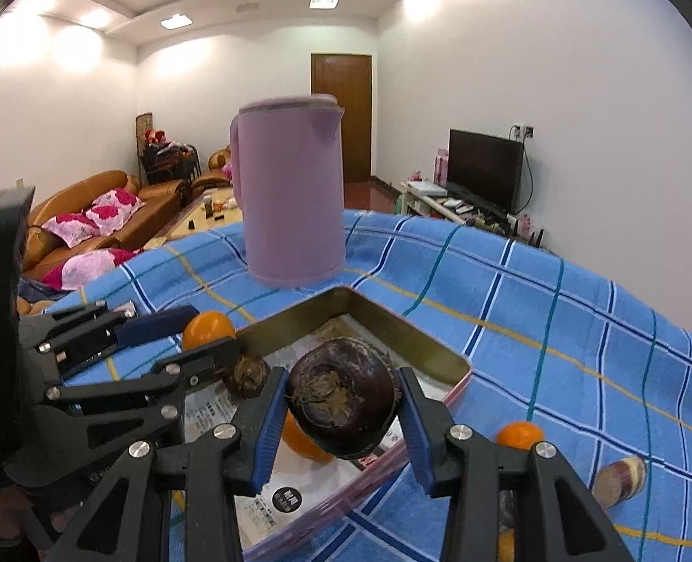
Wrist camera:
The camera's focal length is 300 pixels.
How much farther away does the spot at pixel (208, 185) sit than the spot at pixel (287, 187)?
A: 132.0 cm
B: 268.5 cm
B
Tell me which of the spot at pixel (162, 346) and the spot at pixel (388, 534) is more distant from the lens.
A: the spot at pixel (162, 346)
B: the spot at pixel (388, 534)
A
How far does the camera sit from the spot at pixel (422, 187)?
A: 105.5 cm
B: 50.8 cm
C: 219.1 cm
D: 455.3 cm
C
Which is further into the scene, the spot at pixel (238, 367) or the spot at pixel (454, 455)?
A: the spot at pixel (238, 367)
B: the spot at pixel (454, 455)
A
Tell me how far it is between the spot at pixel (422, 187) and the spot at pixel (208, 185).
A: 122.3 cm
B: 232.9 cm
B
